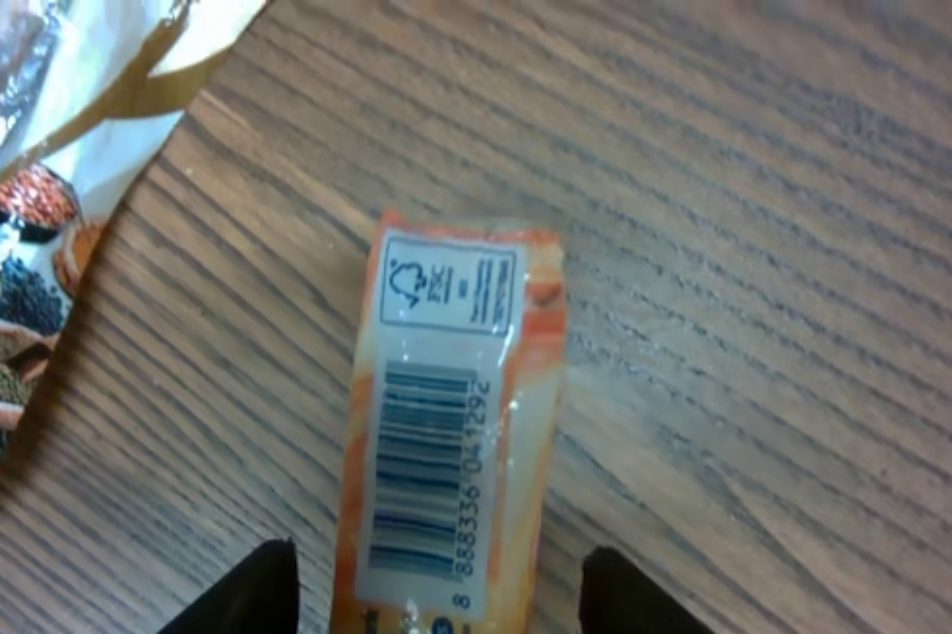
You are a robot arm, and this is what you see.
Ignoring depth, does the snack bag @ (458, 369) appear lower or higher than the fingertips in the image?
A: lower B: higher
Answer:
B: higher
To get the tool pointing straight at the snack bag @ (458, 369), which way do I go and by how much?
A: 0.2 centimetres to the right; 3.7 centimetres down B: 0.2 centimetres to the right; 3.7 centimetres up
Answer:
B: 0.2 centimetres to the right; 3.7 centimetres up
